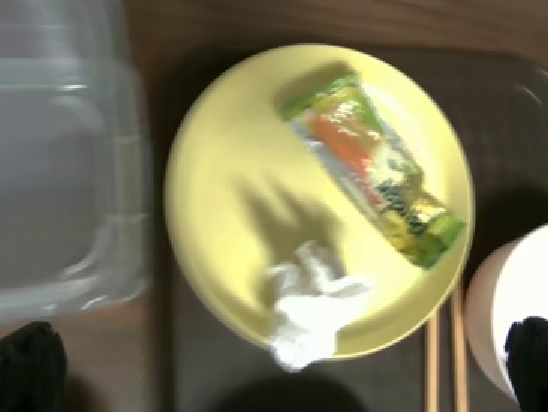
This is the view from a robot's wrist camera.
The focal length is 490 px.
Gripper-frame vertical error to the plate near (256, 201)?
Down by 2.8 in
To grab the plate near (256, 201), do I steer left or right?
Left
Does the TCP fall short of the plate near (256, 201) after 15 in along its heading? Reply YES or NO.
NO
